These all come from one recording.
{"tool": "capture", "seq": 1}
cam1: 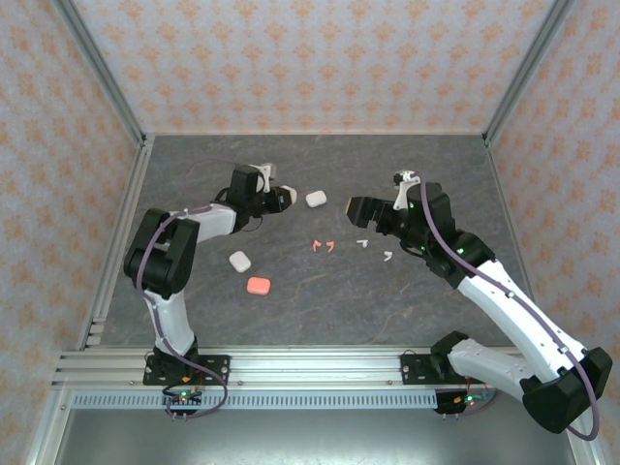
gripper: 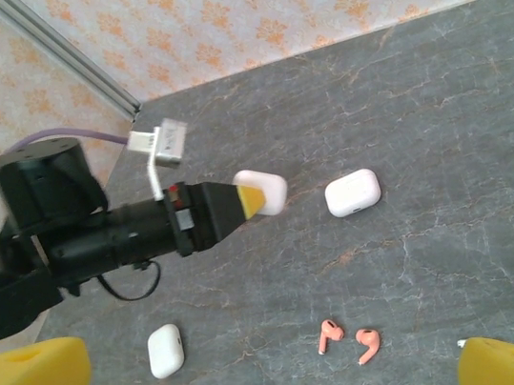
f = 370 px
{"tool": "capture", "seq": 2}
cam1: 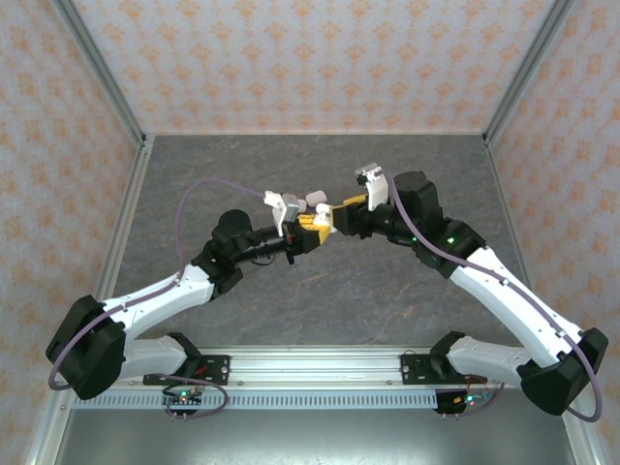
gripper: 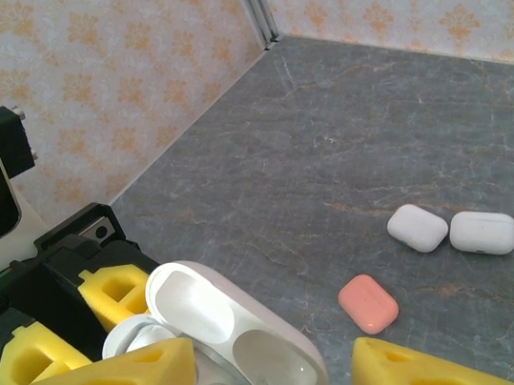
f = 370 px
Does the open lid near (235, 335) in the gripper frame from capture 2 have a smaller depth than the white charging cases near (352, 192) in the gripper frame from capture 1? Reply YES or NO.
YES
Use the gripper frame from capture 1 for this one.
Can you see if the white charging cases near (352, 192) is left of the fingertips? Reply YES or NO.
NO
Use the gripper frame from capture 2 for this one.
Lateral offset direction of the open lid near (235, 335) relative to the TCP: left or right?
Left
